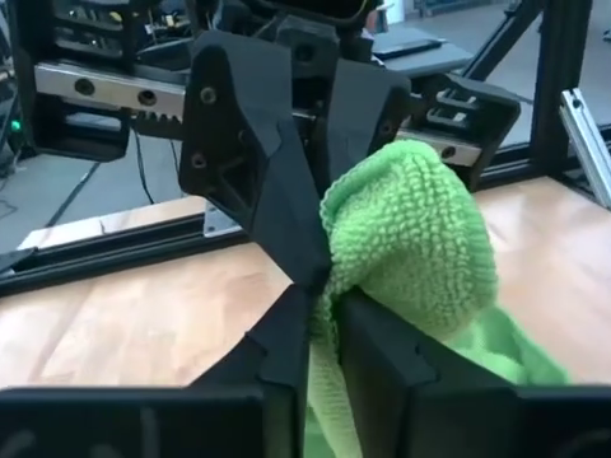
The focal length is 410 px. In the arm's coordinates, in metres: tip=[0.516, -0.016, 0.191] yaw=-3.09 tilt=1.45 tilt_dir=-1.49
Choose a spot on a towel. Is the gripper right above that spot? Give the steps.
Towel: at (410, 242)
Where the gripper would land: (323, 304)
Offset right in the image: about 0.021 m
Offset up in the image: about -0.012 m, ignoring height (the point only appears above the landing spot because of the viewpoint)
Image right, in the arm's axes = (cos(yaw), sin(yaw)) = (cos(-3.09), sin(-3.09)) = (-0.999, -0.052)
Image up, in the arm's axes = (-sin(yaw), cos(yaw)) = (0.052, -0.999)
Move = offset right * image right + offset up * image up = 0.021 * (-0.999, -0.052) + (-0.012) * (0.052, -0.999) = (-0.022, 0.011) m
Goal = tip + move = (0.516, -0.016) + (-0.022, 0.011) = (0.494, -0.005) m
Length of the move = sqrt((-0.022)^2 + 0.011^2) = 0.025 m
Lined up (within 0.02 m)? 0.025 >= 0.02, so no
